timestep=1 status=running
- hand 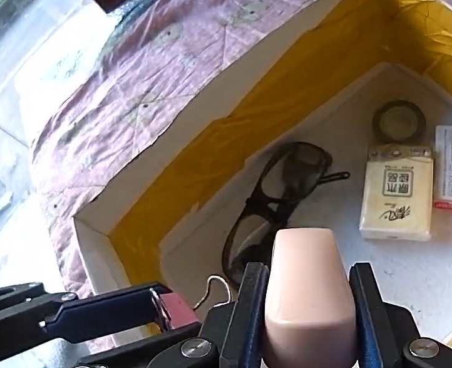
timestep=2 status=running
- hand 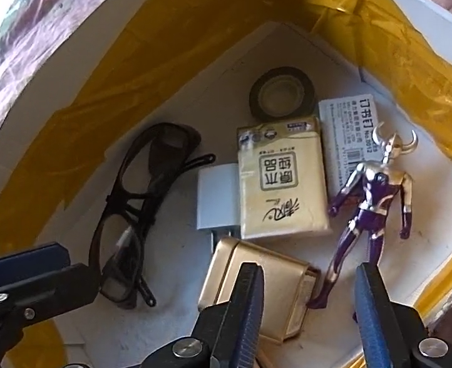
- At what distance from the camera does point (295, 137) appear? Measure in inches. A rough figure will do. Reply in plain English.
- Point (295, 137) sits about 9 in away.
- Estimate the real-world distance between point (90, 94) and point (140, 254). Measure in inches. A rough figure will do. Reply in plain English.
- ~5 in
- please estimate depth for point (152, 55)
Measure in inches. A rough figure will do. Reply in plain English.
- It's 10 in away.
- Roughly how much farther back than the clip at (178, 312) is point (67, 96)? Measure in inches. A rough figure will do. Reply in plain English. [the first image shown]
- Roughly 17 in.
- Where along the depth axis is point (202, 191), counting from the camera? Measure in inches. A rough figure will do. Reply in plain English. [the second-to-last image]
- Approximately 14 in.
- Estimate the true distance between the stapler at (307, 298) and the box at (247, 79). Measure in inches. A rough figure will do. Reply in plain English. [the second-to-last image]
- Straight line: 8 in.
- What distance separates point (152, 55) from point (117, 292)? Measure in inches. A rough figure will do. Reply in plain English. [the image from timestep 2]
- It's about 7 in.
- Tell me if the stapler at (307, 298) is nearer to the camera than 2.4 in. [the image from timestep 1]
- Nope
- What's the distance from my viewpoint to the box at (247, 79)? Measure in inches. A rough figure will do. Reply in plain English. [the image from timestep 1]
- 11 in from the camera.
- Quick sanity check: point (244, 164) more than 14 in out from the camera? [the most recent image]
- Nope
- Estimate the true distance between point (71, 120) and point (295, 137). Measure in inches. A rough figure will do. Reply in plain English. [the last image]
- Just about 6 in.
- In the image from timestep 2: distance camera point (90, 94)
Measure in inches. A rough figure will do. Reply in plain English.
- Looks like 10 in.
